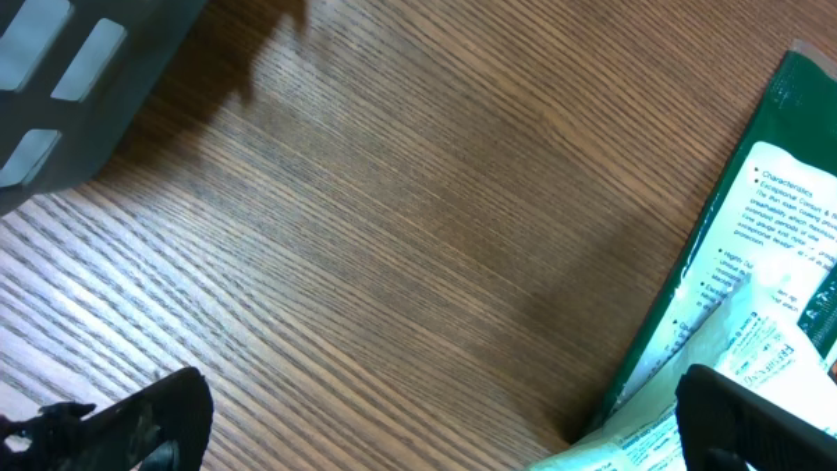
In the gripper's frame of reference, is the green packet at (800, 201) up or down from the jaws' axis, and how much?

Up: 6 millimetres

Need depth of the green packet at (800, 201) from the camera.

176 millimetres

does the gripper need to shift left to line up with the green packet at (800, 201)
Return a boolean.

False

